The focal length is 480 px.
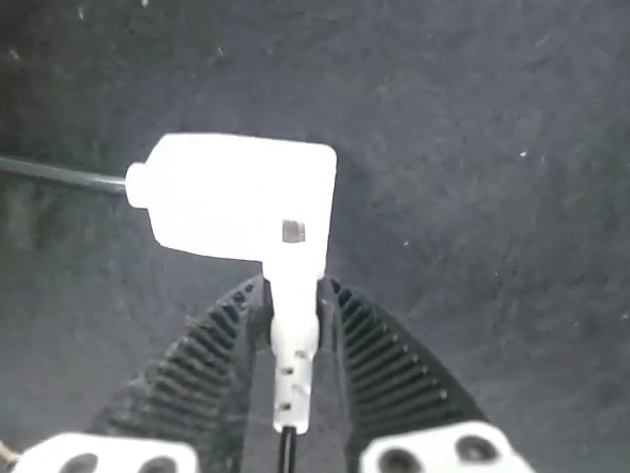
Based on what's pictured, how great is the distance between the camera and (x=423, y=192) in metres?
0.135

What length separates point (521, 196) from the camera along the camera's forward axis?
0.133m

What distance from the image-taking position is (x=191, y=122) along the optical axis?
0.130m

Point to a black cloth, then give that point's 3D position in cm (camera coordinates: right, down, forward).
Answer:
(515, 84), at (4.9, -3.7, 11.8)

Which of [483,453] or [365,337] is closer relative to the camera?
[483,453]

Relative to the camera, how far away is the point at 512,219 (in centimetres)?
13.7

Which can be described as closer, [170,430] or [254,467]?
[170,430]

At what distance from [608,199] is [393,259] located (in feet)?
0.198

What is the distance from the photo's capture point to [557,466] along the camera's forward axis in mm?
191

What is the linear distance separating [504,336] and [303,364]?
0.074 meters

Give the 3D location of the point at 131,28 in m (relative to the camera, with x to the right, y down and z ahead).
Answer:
(-0.045, -0.051, 0.118)

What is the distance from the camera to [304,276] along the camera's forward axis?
121mm

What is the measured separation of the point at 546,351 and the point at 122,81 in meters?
0.153

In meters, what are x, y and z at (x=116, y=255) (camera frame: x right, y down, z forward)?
(-0.063, 0.006, 0.155)

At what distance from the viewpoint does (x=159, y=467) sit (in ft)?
0.248

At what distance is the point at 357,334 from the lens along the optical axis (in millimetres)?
108

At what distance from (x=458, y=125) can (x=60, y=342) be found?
15.5 cm

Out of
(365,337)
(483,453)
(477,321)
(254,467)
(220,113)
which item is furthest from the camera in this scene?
(254,467)
